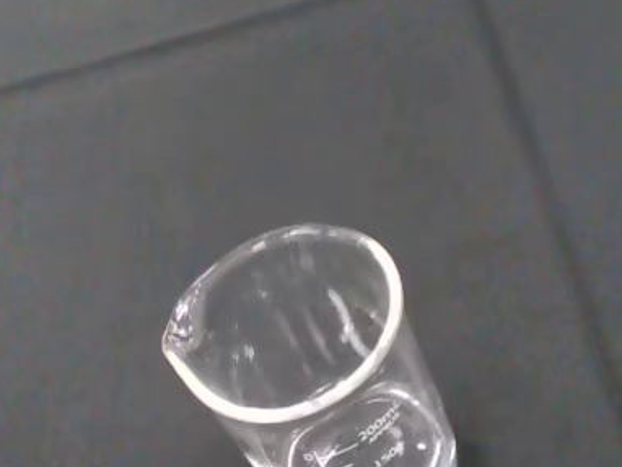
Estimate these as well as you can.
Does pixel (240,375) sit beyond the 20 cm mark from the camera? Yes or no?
yes

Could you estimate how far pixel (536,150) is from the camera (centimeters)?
43.0 cm or so.

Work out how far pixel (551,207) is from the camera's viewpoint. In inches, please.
It's about 16.0 in away.

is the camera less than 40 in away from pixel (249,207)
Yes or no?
yes

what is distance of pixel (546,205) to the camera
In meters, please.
It's 0.409 m away.

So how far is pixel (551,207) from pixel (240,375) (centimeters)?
The distance is about 16.6 cm.

